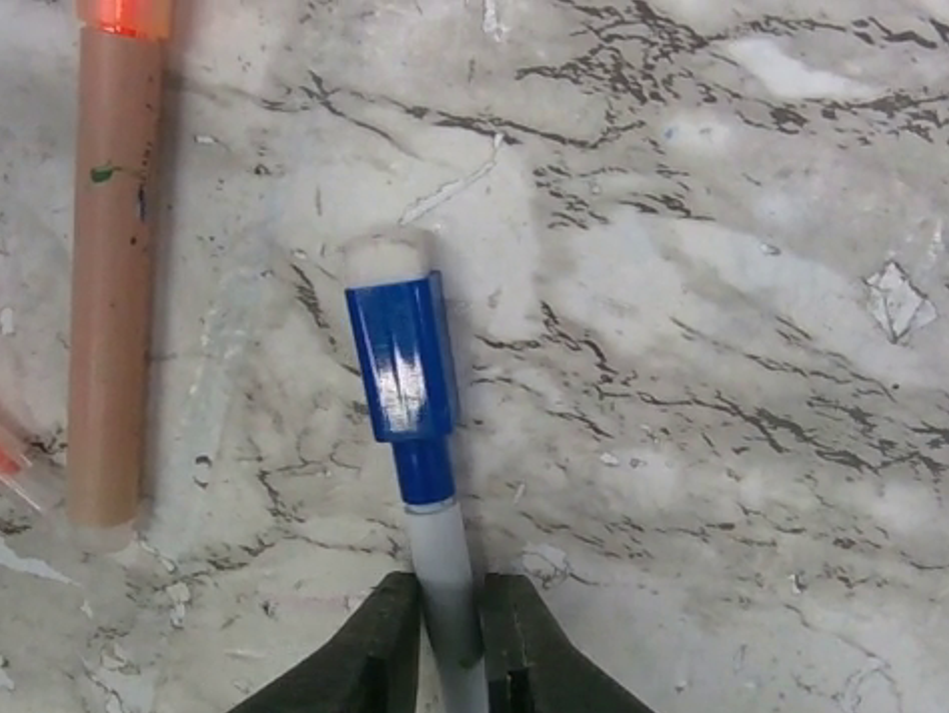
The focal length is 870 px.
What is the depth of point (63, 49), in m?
0.13
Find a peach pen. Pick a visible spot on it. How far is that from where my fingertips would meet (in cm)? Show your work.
Where the fingertips would meet: pixel (454, 591), depth ≈ 14.9 cm
Peach pen: pixel (117, 261), depth ≈ 13.0 cm
Forward = object depth - fingertip depth = 13.0 - 14.9 = -1.9 cm
Right of the fingertips ≈ -5.0 cm
Down from the fingertips ≈ -5.2 cm
Distance = √(forward² + right² + down²) = √((-1.9)² + (-5.0)² + (-5.2)²) = 7.5 cm
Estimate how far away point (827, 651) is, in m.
0.15
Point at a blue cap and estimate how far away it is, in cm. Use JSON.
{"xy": [401, 359], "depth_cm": 12.9}
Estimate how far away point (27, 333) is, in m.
0.14
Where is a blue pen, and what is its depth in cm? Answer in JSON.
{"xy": [447, 569], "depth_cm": 14.3}
